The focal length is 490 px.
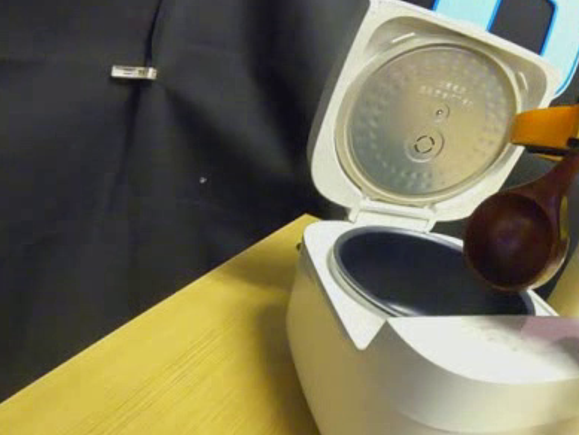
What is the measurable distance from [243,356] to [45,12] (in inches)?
26.51

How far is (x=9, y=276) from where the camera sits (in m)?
0.760

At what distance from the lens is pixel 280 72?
0.848 m

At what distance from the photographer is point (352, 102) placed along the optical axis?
436mm

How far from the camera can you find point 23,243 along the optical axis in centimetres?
77.1

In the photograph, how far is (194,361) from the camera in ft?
1.486

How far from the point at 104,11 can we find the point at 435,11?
0.581 meters

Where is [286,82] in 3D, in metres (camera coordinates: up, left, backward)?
(0.282, 0.012, -0.850)

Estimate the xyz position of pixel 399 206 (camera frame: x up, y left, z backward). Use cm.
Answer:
(1.5, -11.9, -50.7)

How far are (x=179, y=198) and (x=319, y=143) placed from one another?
56.5 cm

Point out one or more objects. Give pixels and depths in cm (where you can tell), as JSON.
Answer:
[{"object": "rice cooker", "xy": [441, 376], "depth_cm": 23.9}, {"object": "yellow wooden table", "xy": [188, 391], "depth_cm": 40.9}, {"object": "wooden spoon", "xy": [518, 234]}]

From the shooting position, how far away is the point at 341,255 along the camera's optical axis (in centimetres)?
42.7

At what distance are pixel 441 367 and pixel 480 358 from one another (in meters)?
0.027

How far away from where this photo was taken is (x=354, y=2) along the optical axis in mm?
782

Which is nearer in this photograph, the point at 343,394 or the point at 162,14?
the point at 343,394

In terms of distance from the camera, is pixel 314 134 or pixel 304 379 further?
pixel 314 134

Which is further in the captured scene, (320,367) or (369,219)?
(369,219)

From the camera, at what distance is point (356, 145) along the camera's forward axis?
46.4 cm
